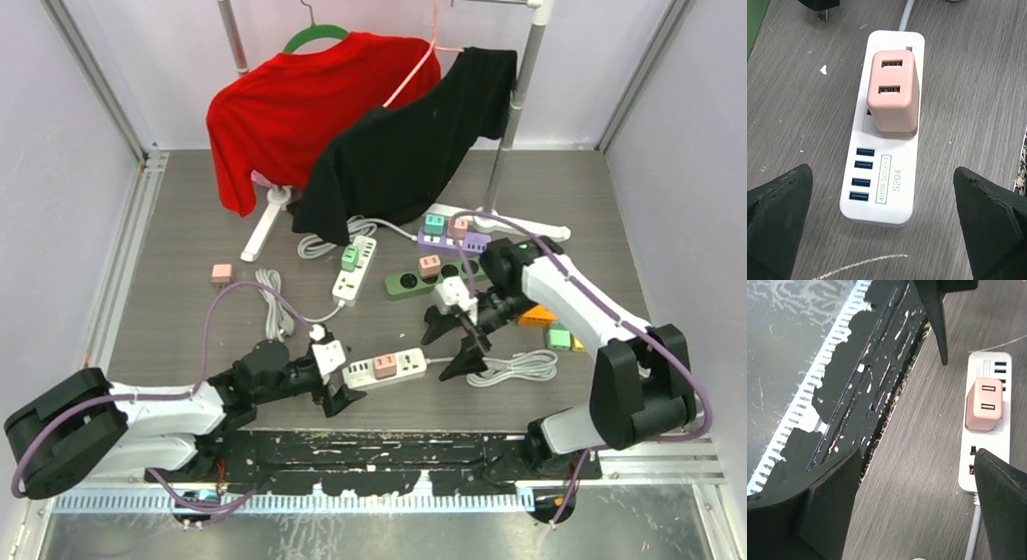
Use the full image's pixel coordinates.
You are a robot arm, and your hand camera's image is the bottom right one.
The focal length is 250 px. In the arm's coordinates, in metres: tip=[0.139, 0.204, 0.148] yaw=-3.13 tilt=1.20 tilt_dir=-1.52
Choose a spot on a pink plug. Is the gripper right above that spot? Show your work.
Pink plug: pixel (983, 403)
Where the gripper would land: (931, 478)
Error right in the picture ≈ 0.053 m
Error up in the picture ≈ 0.055 m
Picture right, in the arm's axes = (cos(yaw), sin(yaw)) = (cos(-3.13), sin(-3.13)) = (-1.000, -0.012)
Picture up, in the arm's axes = (-sin(yaw), cos(yaw)) = (0.012, -1.000)
Move = error right × picture right + error up × picture up = 0.053 × (-1.000, -0.012) + 0.055 × (0.012, -1.000) = (-0.052, -0.056) m
Goal = tip + move = (0.139, 0.204) + (-0.052, -0.056) = (0.087, 0.148) m
Distance to move = √((-0.052)² + (-0.056)²) = 0.076 m
Lined up (within 0.02 m)? 0.076 ≥ 0.02, so no
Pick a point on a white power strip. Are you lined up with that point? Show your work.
White power strip: pixel (994, 437)
Where the gripper would land: (931, 478)
Error right in the picture ≈ 0.067 m
Error up in the picture ≈ 0.036 m
Picture right, in the arm's axes = (cos(yaw), sin(yaw)) = (cos(-3.13), sin(-3.13)) = (-1.000, -0.012)
Picture up, in the arm's axes = (-sin(yaw), cos(yaw)) = (0.012, -1.000)
Move = error right × picture right + error up × picture up = 0.067 × (-1.000, -0.012) + 0.036 × (0.012, -1.000) = (-0.067, -0.037) m
Goal = tip + move = (0.139, 0.204) + (-0.067, -0.037) = (0.072, 0.167) m
Distance to move = √((-0.067)² + (-0.037)²) = 0.077 m
Lined up (within 0.02 m)? 0.077 ≥ 0.02, so no
